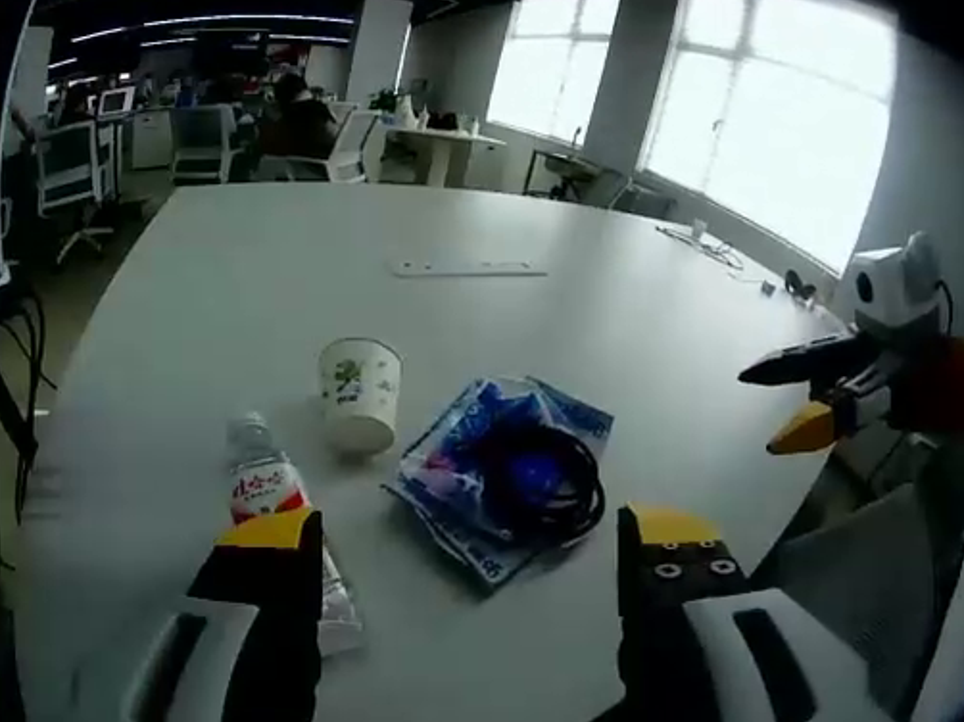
the white paper cup at (358, 367) depth from viewpoint:
30.2 cm
the white paper cup at (358, 367) width across:
5.6 cm
